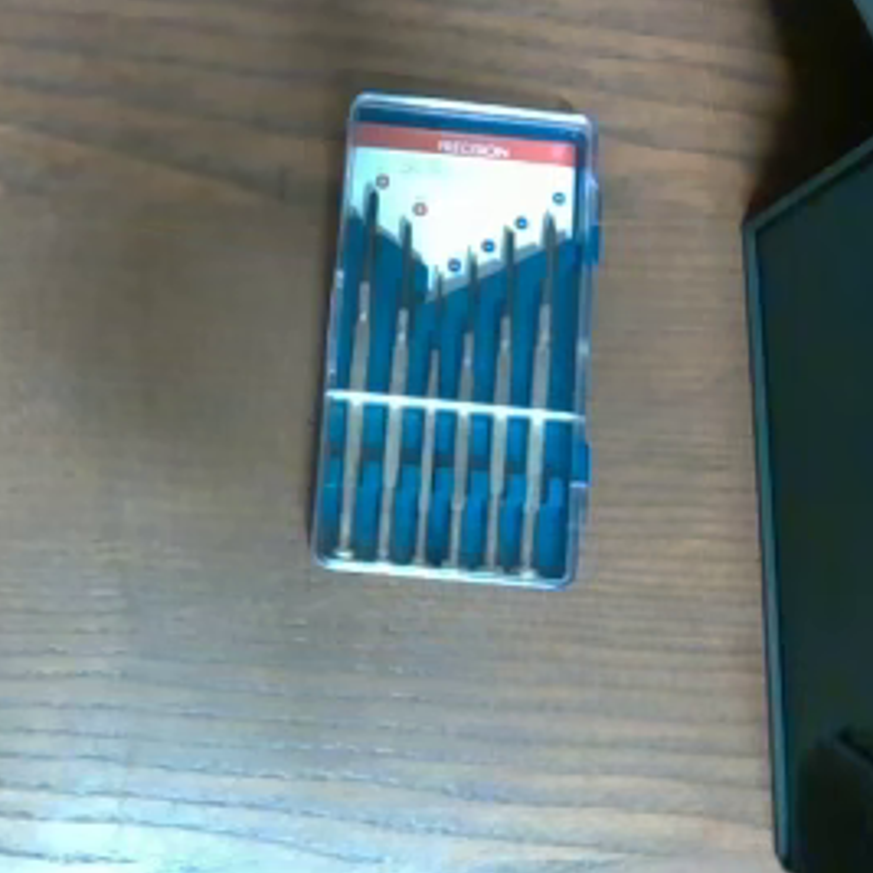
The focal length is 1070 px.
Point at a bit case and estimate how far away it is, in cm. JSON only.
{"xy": [456, 443], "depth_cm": 28.7}
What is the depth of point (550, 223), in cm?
30.2
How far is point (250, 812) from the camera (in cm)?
28.0
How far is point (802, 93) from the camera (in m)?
0.318
